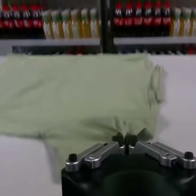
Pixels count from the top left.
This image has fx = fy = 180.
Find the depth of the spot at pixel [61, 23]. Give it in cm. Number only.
139.3
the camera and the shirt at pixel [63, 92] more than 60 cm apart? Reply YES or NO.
NO
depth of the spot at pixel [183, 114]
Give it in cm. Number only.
32.8
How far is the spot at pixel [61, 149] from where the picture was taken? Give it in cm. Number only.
27.4
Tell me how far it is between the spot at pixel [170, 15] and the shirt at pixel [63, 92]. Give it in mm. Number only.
1175
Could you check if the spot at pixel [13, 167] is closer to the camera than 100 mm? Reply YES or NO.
NO
